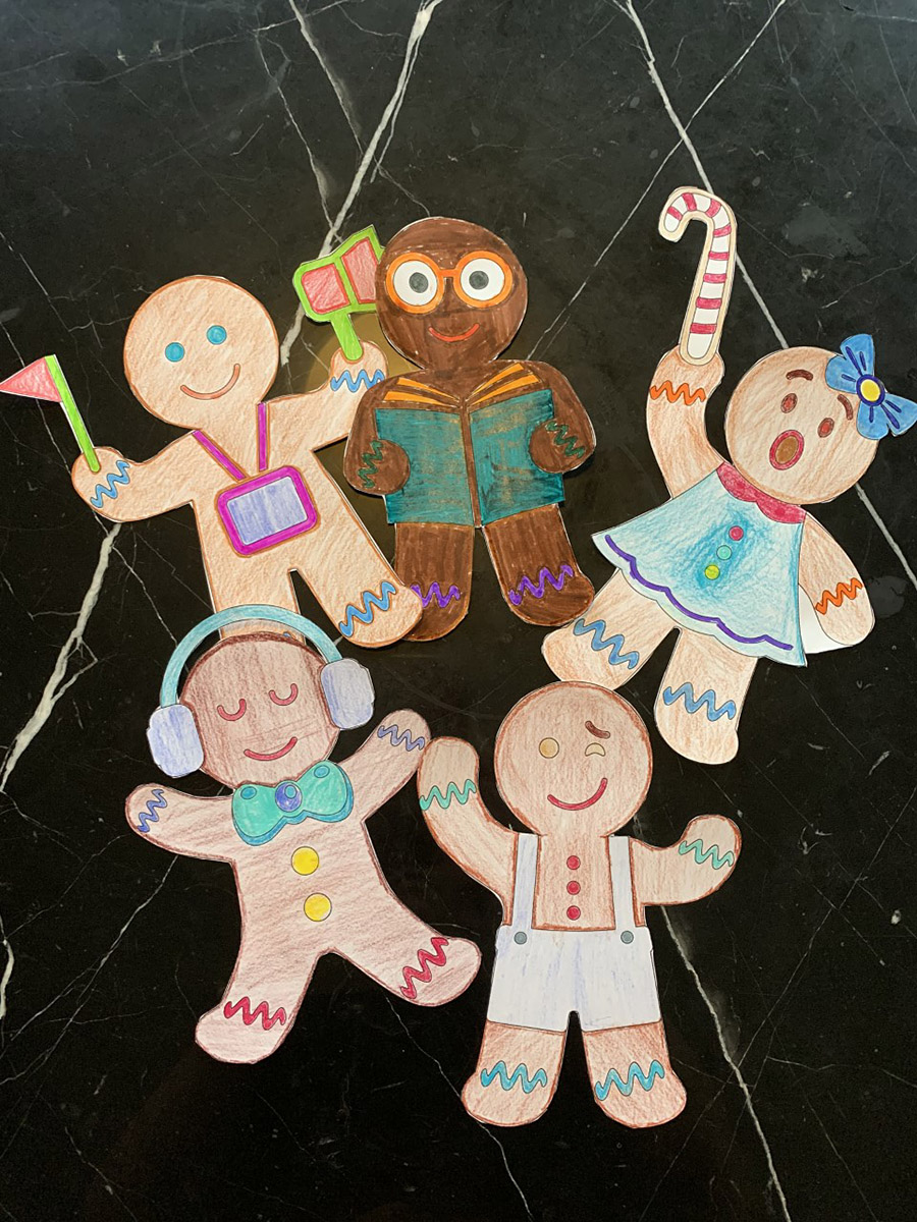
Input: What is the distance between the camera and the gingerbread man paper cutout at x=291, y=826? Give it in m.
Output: 0.695
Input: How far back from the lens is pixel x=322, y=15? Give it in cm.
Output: 72.7
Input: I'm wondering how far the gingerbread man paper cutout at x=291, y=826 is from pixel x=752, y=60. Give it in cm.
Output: 46.5
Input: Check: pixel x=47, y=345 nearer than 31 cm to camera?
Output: no
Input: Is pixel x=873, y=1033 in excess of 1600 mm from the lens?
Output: no
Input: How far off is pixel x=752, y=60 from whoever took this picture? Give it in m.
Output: 0.742
